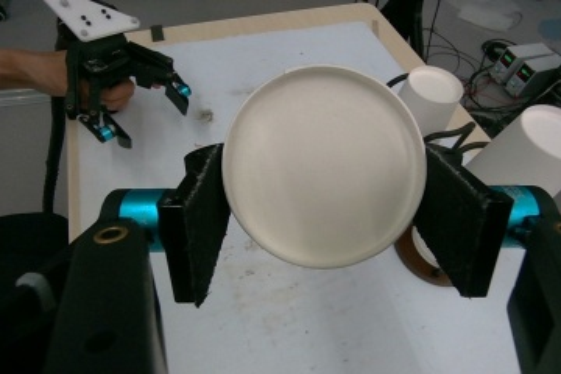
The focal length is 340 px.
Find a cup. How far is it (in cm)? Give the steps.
Pixel: (432, 89)
Opposite edges: (417, 67), (448, 121)
Apparent size = sqrt((448 - 417)^2 + (121 - 67)^2) = 62 px
Physical size ≈ 6.2 cm
Depth = focal length * physical size / apparent size = 340 * 6.2 / 62 = 34.0 cm
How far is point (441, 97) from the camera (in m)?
0.316
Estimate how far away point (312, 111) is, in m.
0.099
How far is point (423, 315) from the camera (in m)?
0.350
